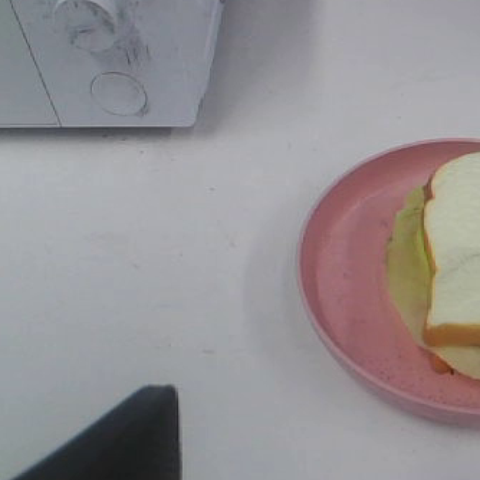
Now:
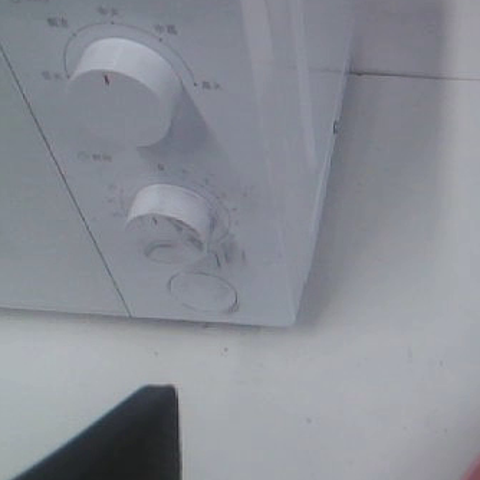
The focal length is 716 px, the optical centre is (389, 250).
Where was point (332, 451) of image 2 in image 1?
[231, 206]
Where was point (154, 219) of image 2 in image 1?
[75, 3]
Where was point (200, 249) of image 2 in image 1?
[113, 32]
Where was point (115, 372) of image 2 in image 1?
[53, 171]
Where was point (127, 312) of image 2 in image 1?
[59, 123]
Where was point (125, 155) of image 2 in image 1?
out of view
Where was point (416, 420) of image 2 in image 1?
[295, 184]
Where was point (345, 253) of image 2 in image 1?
[236, 87]
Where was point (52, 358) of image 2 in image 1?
[0, 165]
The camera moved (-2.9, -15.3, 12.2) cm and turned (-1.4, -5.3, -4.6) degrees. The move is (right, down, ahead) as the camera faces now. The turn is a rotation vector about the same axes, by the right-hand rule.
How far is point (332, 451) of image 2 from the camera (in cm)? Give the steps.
Same point in image 1: (231, 206)
Lens distortion: small
With the camera's turn undone = (231, 206) rotated by (1.4, 5.3, 4.6) degrees = (304, 180)
Parallax in y = 180 - 451 = -271 px
Pixels from centre = 180 - 250 = -70 px
Depth = (focal length * move down - pixels from centre * move ahead) / parallax = (716 * (-15.3) - (-70) * 12.2) / (-271) = (-10954.8 - (-854)) / (-271) = -10100.8 / (-271) = 37.3 cm
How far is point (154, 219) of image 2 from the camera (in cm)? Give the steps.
Same point in image 1: (75, 3)
Lens distortion: small
With the camera's turn undone = (75, 3) rotated by (1.4, 5.3, 4.6) degrees = (169, -29)
Parallax in y = -29 - 219 = -248 px
Pixels from centre = -29 - 250 = -279 px
Depth = (focal length * move down - pixels from centre * move ahead) / parallax = (716 * (-15.3) - (-279) * 12.2) / (-248) = (-10954.8 - (-3403.8)) / (-248) = -7551 / (-248) = 30.4 cm
